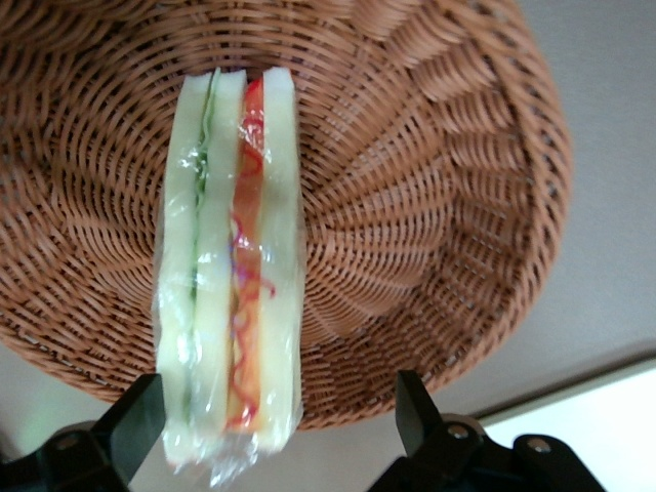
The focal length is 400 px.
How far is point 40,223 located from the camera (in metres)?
0.210

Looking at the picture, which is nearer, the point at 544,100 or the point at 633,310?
the point at 544,100

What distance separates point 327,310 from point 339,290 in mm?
20

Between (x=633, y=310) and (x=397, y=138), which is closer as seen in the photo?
(x=397, y=138)

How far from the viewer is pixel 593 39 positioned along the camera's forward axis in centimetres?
18.3

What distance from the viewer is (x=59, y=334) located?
0.749 feet

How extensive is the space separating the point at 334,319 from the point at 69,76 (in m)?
0.193

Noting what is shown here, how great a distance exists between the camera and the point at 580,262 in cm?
26.9

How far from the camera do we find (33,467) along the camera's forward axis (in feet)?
0.313

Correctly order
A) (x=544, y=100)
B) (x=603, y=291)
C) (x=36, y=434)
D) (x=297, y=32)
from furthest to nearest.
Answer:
1. (x=36, y=434)
2. (x=603, y=291)
3. (x=297, y=32)
4. (x=544, y=100)

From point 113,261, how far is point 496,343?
0.743 feet

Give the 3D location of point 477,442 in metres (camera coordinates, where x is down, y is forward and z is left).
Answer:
(0.049, 0.102, -0.038)

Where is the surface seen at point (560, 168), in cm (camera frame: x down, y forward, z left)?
(-3.3, 15.9, -9.2)

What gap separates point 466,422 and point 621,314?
269 mm

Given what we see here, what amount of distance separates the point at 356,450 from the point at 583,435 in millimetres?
241

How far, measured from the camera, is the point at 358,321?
0.270m

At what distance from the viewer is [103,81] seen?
0.173 meters

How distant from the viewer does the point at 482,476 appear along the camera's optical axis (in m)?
0.098

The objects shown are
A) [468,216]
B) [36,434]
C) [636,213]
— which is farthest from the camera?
[36,434]

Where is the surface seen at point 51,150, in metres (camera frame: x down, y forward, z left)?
(-0.050, 0.194, 0.137)

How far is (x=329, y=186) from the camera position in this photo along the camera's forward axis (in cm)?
20.1

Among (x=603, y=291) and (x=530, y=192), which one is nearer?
(x=530, y=192)

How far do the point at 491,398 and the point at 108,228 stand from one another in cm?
34.7
